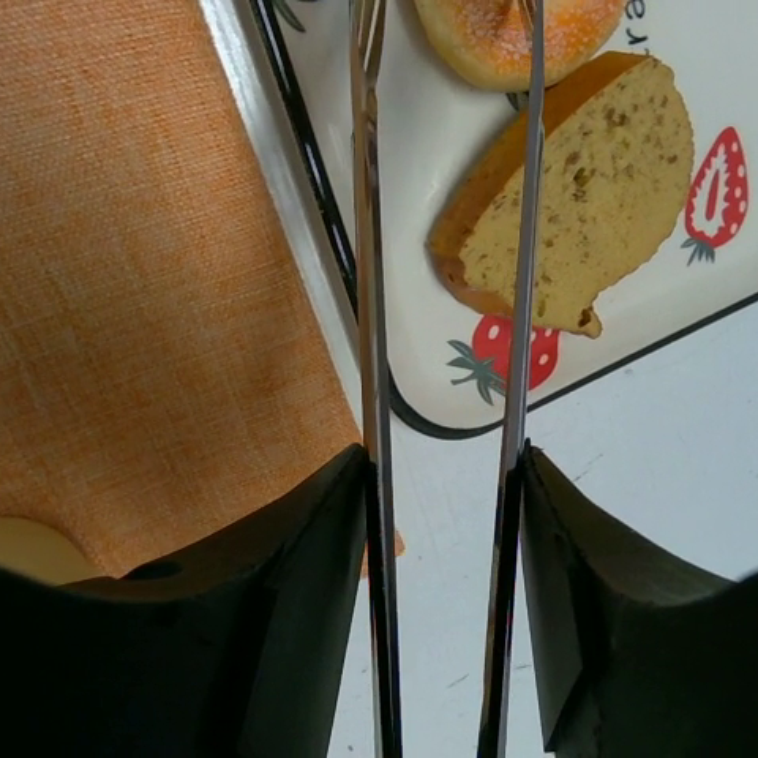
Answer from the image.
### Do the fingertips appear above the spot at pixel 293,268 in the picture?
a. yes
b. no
b

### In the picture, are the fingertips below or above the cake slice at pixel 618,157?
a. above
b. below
b

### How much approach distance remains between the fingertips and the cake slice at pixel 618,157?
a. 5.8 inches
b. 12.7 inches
a

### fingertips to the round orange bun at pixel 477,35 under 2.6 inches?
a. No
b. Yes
a

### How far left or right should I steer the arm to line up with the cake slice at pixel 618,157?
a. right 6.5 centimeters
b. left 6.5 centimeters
a

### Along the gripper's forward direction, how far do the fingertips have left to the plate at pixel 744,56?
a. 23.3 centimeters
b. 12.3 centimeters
a

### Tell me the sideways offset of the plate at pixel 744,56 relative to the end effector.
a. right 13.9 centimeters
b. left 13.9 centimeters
a

